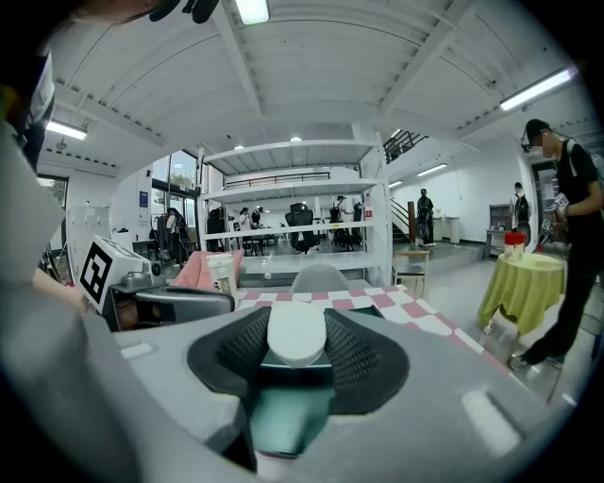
Operator: What's the depth to the surface at [176, 191]?
Robot: The surface at [176, 191] sits about 13.5 ft away.
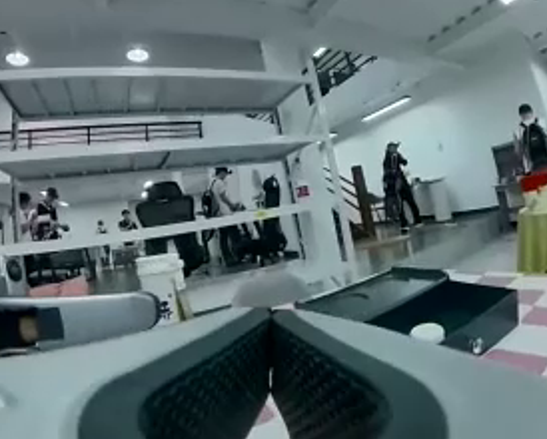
Operator: What's the depth to the surface at [432, 14]?
Robot: The surface at [432, 14] sits about 9.0 ft away.
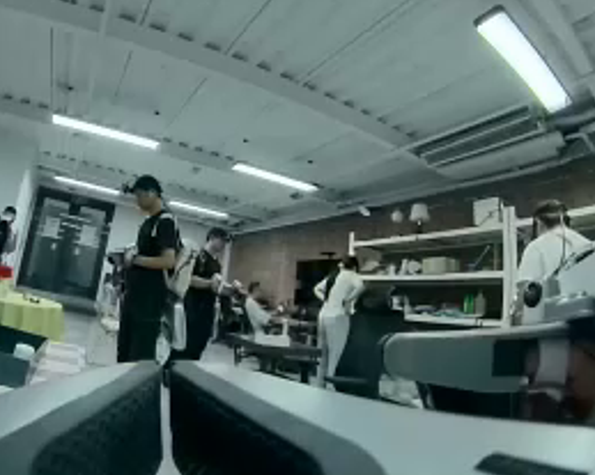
Operator: What's the depth to the surface at [106, 216]?
Robot: The surface at [106, 216] sits about 12.9 ft away.
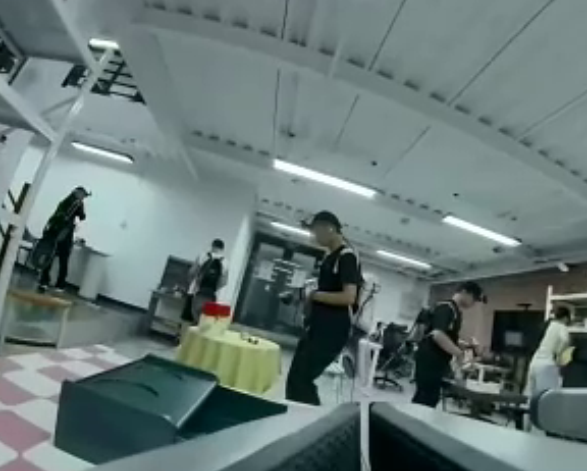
Operator: What's the depth to the surface at [80, 180]?
Robot: The surface at [80, 180] sits about 14.3 ft away.
